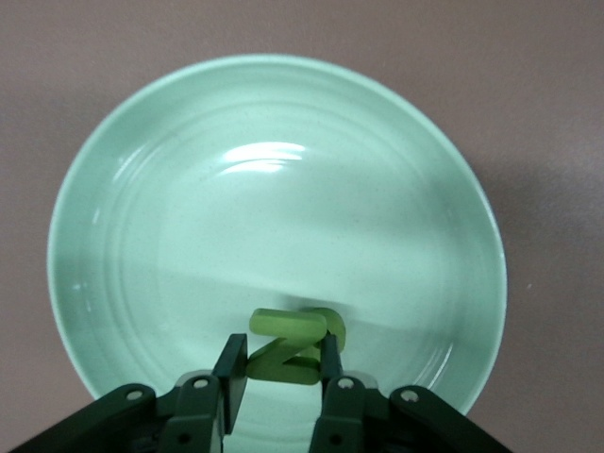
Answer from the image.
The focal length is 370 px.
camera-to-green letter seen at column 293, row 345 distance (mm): 149
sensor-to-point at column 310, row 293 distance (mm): 178
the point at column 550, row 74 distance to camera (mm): 151
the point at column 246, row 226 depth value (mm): 175
